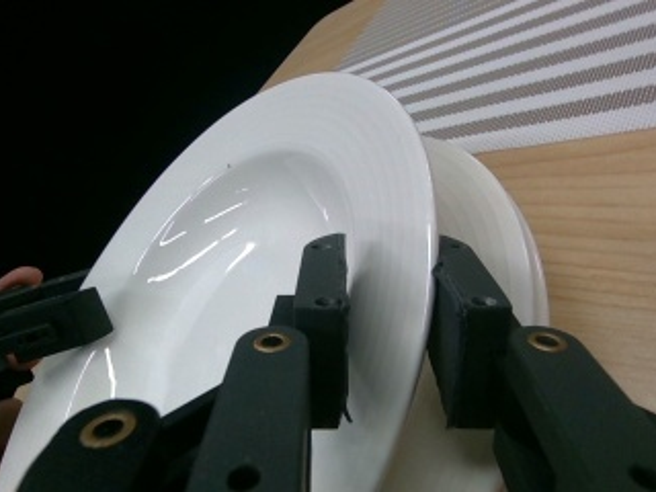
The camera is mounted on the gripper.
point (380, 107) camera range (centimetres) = 12.6
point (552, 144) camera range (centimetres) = 18.9
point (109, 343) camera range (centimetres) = 21.4
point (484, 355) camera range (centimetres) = 7.1
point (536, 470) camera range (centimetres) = 6.0
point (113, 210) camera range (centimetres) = 108.9
